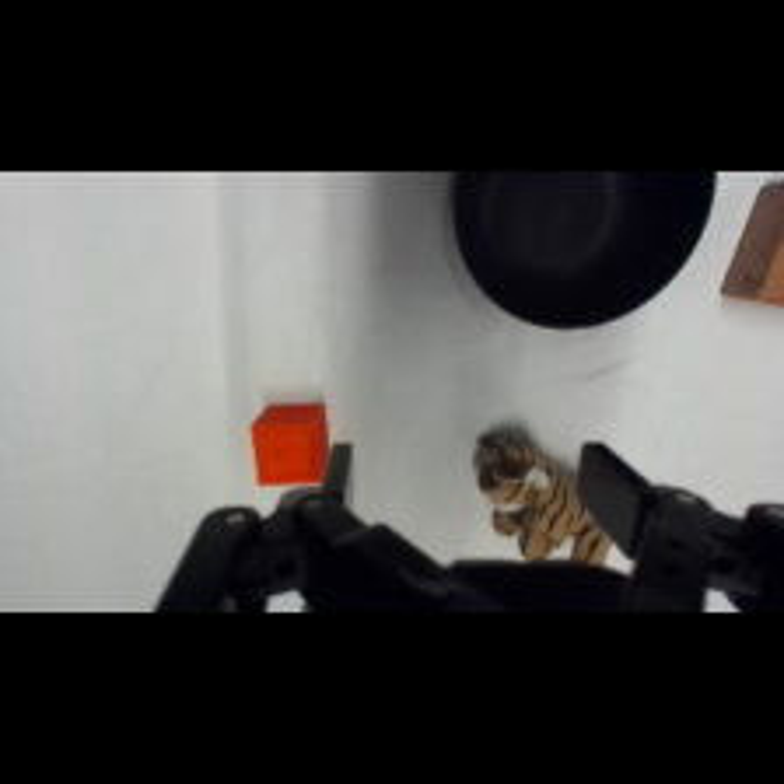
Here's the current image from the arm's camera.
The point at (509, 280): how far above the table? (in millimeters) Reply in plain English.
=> It's 17mm up.
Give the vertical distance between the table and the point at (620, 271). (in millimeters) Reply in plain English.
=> It's 24mm up.
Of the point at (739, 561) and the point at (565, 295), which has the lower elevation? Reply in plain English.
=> The point at (565, 295) is lower.
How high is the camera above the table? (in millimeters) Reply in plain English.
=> It's 377mm up.
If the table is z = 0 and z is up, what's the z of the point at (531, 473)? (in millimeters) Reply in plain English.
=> It's 58mm up.
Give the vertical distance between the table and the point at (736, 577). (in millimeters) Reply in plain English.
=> It's 291mm up.
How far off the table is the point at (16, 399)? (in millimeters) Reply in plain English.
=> Its height is 0mm.
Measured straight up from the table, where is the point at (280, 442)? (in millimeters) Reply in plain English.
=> It's 54mm up.
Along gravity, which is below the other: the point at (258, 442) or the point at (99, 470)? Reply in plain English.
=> The point at (99, 470) is lower.
